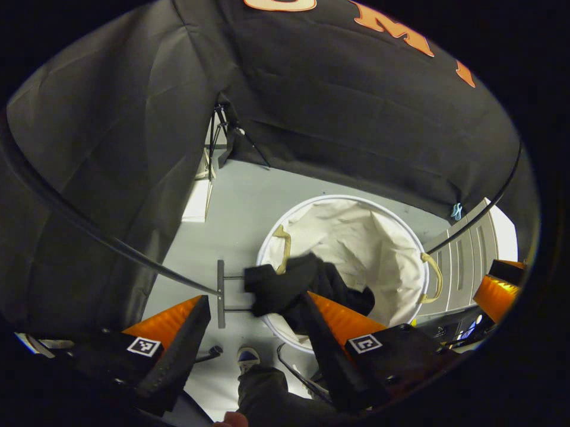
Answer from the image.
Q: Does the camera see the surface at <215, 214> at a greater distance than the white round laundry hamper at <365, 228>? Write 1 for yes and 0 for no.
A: 1
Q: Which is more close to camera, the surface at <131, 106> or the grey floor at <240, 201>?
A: the surface at <131, 106>
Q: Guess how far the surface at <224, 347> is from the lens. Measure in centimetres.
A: 53.2 centimetres
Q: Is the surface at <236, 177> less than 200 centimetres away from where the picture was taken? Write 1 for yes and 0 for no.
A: 1
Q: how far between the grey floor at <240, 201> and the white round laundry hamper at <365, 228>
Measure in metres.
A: 0.599 metres
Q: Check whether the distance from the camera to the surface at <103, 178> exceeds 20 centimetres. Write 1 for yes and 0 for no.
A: 1
